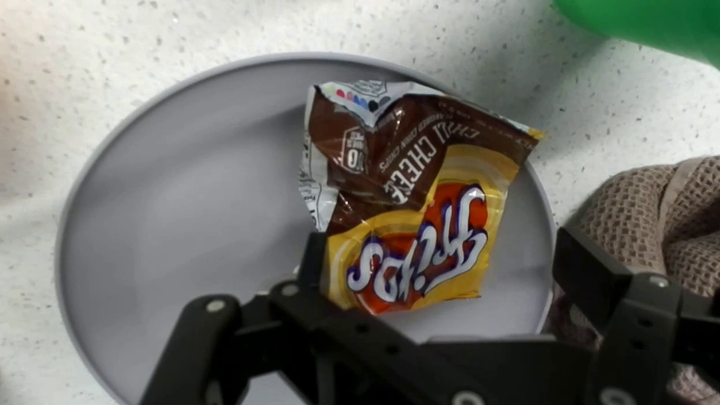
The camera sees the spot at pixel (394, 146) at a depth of 0.177m.
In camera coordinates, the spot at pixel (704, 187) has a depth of 0.220m.
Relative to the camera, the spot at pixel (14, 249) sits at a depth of 0.219m.
